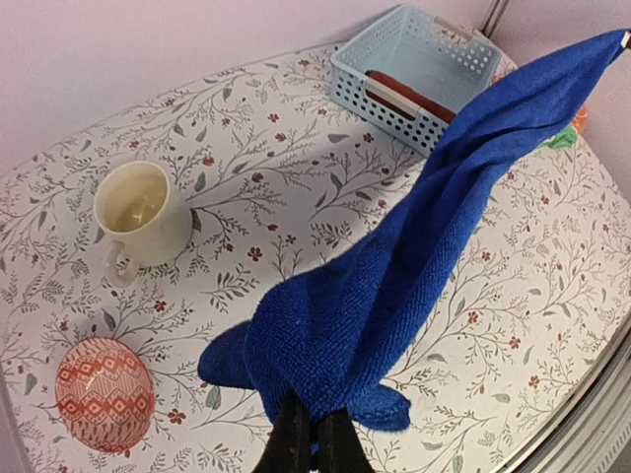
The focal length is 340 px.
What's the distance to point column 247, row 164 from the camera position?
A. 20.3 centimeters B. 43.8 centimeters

B.

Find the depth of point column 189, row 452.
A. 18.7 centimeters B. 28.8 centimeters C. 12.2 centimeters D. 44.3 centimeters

B.

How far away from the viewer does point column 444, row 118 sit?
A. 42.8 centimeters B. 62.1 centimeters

A.

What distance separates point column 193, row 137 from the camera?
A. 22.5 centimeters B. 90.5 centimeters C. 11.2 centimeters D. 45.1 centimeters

D.

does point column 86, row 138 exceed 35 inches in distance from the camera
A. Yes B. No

B.

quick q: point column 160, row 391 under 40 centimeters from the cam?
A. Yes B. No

A.

